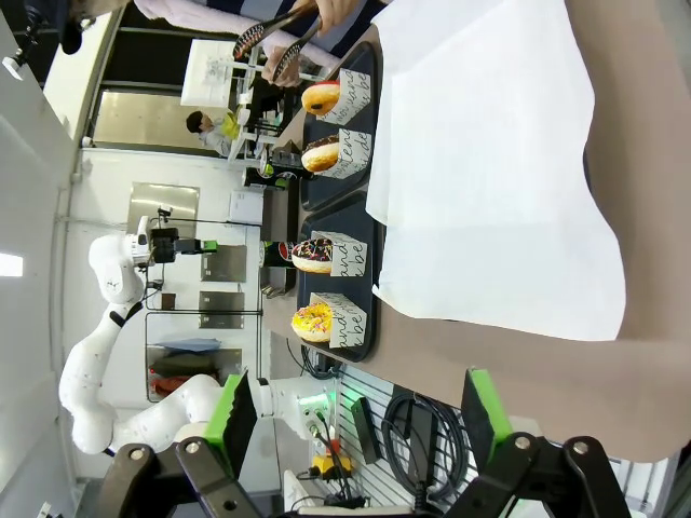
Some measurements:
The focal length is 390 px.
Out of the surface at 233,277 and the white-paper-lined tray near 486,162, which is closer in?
The white-paper-lined tray near 486,162.
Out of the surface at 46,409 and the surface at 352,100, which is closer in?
The surface at 352,100.
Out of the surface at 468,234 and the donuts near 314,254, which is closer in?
The surface at 468,234.
